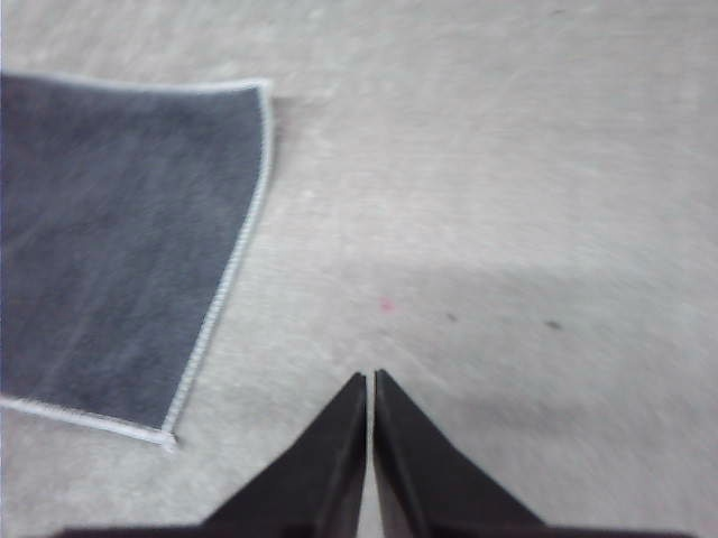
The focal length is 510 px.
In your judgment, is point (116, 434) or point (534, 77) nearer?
point (116, 434)

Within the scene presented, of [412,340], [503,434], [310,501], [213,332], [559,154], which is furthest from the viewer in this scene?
[559,154]

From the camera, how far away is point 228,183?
0.350 m

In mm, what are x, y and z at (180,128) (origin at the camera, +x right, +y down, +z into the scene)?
(-141, -104, 380)

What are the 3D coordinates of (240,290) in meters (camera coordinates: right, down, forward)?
(-0.078, 0.014, 0.309)

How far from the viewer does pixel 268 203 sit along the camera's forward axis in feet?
1.108

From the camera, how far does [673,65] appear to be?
339 millimetres

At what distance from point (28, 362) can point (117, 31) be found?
309mm

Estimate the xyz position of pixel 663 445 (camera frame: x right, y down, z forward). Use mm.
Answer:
(136, 82, 236)

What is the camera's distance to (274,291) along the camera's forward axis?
30.5 centimetres

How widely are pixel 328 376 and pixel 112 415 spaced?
0.401 ft

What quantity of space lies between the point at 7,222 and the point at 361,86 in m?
0.274

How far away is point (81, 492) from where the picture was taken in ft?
0.875

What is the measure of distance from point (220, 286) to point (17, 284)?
14.3 centimetres

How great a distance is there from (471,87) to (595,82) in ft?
0.266

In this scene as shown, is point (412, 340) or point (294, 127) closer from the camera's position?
point (412, 340)

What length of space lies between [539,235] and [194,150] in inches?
9.71

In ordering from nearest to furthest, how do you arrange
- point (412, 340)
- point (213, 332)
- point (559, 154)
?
1. point (412, 340)
2. point (213, 332)
3. point (559, 154)

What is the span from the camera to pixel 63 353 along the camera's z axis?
0.307 m

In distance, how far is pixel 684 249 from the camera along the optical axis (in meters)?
0.279

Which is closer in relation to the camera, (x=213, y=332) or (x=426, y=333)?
(x=426, y=333)

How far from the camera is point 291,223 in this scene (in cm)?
32.7

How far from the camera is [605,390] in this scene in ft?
0.823
